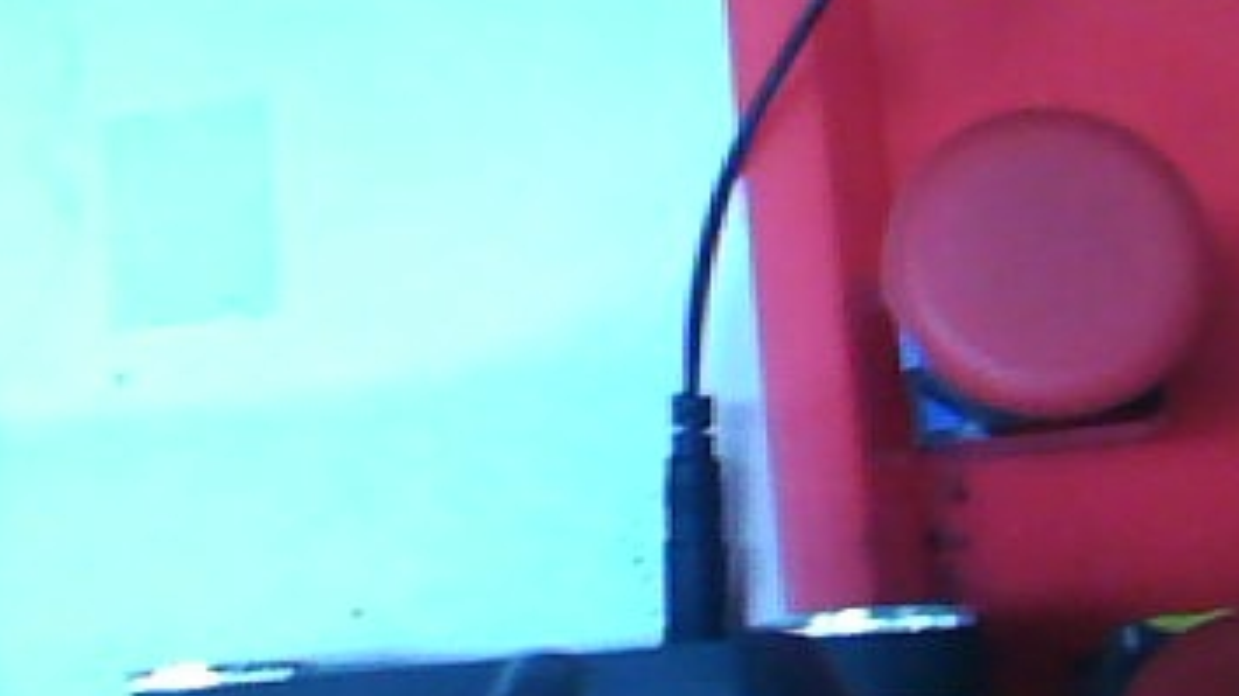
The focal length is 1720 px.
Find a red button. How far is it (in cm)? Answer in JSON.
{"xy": [1048, 239], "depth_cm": 20.5}
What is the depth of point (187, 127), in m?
0.308
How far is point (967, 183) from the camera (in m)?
0.207
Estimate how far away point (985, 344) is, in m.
0.203
